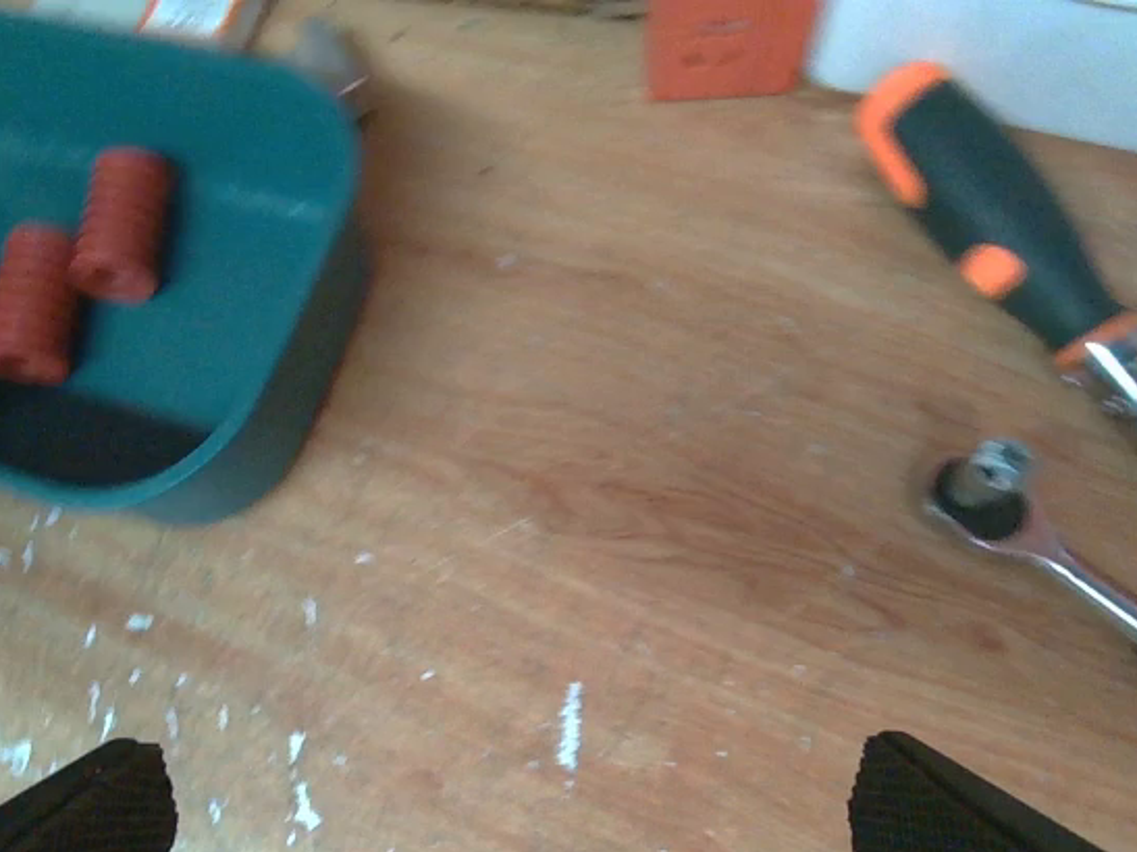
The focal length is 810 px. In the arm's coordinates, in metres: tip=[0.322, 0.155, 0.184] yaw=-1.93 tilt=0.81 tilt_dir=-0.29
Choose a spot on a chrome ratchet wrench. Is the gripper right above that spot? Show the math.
Chrome ratchet wrench: pixel (1042, 530)
Going straight down, the gripper lands at: (558, 775)
Error right in the image ≈ 0.153 m
Error up in the image ≈ 0.071 m
Image right, in the arm's axes = (cos(yaw), sin(yaw)) = (cos(-1.93), sin(-1.93)) = (-0.352, -0.936)
Image up, in the arm's axes = (-sin(yaw), cos(yaw)) = (0.936, -0.352)
Move = error right * image right + error up * image up = 0.153 * (-0.352, -0.936) + 0.071 * (0.936, -0.352) = (0.013, -0.168) m
Goal = tip + move = (0.322, 0.155) + (0.013, -0.168) = (0.335, -0.013) m
Length of the move = sqrt(0.013^2 + (-0.168)^2) = 0.169 m
Lined up (within 0.02 m)? 0.169 >= 0.02, so no
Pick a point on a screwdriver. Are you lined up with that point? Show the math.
Screwdriver: pixel (977, 198)
Going straight down, the gripper lands at: (558, 775)
Error right in the image ≈ 0.145 m
Error up in the image ≈ 0.180 m
Image right, in the arm's axes = (cos(yaw), sin(yaw)) = (cos(-1.93), sin(-1.93)) = (-0.352, -0.936)
Image up, in the arm's axes = (-sin(yaw), cos(yaw)) = (0.936, -0.352)
Move = error right * image right + error up * image up = 0.145 * (-0.352, -0.936) + 0.180 * (0.936, -0.352) = (0.117, -0.199) m
Goal = tip + move = (0.322, 0.155) + (0.117, -0.199) = (0.439, -0.044) m
Length of the move = sqrt(0.117^2 + (-0.199)^2) = 0.231 m
Lined up (within 0.02 m)? 0.231 >= 0.02, so no
